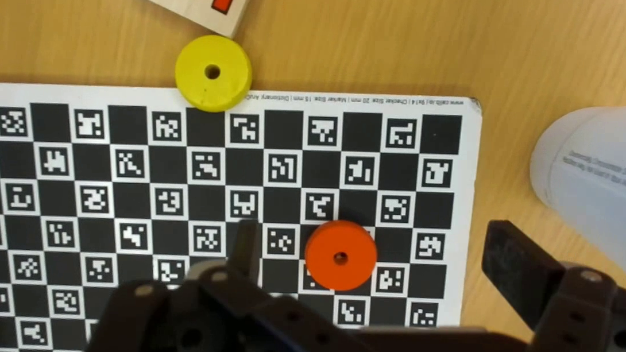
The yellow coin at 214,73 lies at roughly 20.6 cm from the camera.
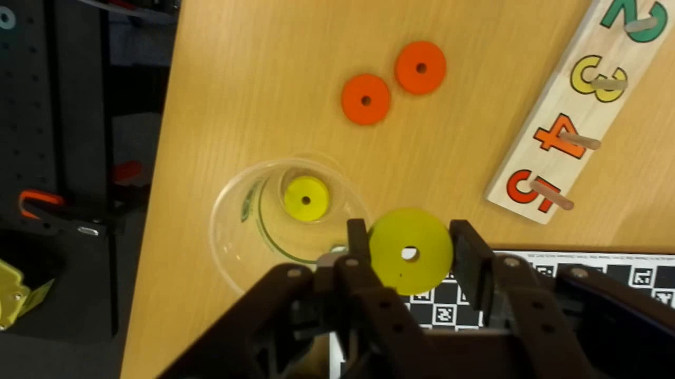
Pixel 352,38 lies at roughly 28.6 cm from the camera.
